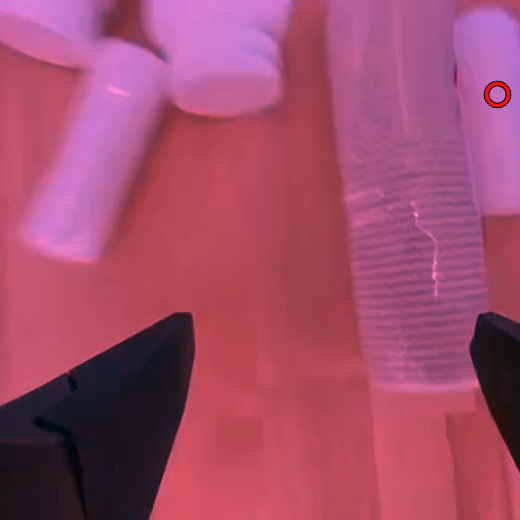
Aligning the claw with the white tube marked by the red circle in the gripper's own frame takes 0.065 m to the right and 0.052 m up.
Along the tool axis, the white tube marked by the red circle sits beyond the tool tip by 0.095 m.
